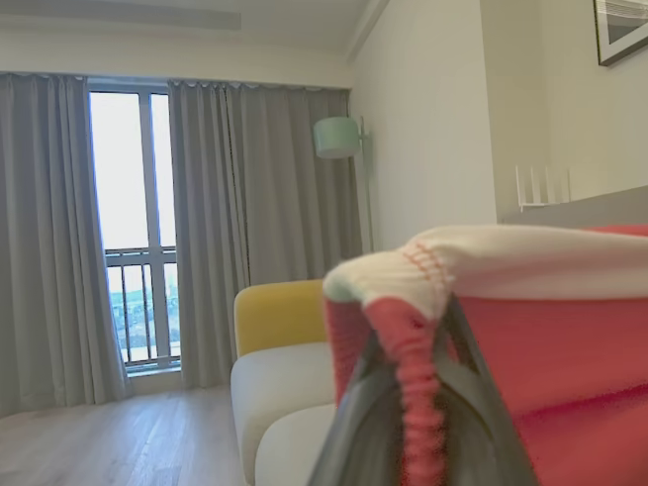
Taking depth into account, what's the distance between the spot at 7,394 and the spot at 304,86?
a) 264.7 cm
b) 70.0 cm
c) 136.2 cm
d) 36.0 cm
a
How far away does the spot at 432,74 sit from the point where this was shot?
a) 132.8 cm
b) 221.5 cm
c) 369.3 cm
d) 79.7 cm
b
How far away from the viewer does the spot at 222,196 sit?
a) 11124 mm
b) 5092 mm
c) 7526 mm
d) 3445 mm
d
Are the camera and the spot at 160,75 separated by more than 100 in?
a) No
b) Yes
b
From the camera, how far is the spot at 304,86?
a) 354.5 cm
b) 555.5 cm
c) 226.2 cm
a
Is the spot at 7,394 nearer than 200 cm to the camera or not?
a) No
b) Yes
a
